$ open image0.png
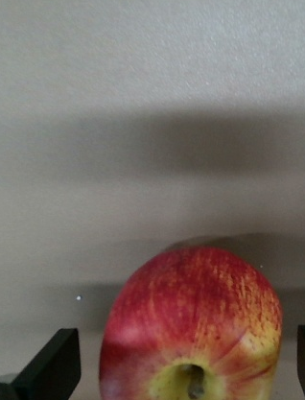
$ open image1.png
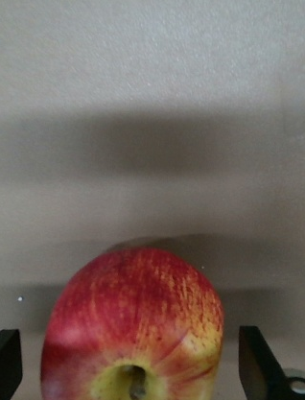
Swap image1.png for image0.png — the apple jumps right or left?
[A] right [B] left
[A] right
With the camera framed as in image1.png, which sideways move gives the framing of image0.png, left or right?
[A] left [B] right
[A] left
